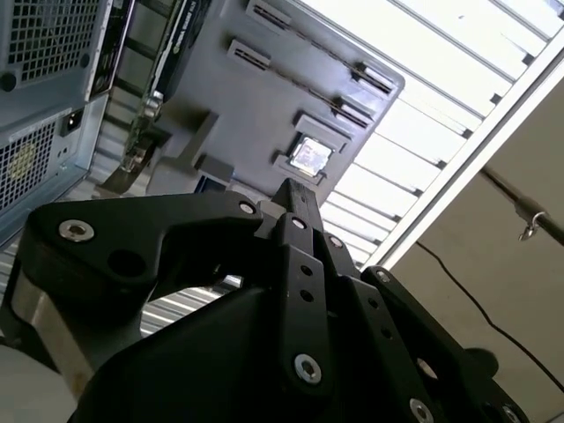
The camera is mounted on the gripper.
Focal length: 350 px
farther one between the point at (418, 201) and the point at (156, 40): The point at (418, 201)
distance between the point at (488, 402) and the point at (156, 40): 35 centimeters
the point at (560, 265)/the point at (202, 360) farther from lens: The point at (560, 265)
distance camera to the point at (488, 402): 8 centimeters
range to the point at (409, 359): 8 centimeters
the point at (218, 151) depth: 36 centimeters
